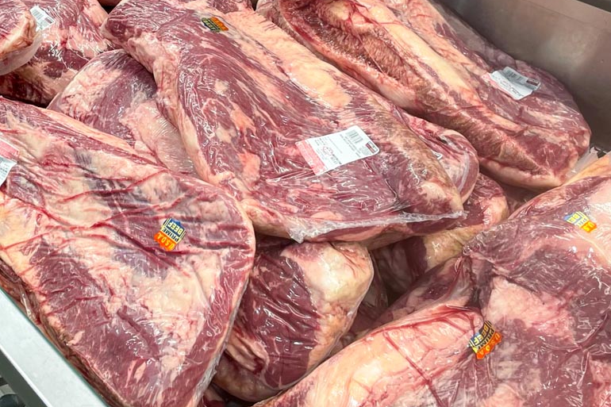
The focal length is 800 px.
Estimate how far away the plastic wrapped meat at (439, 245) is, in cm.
183.7
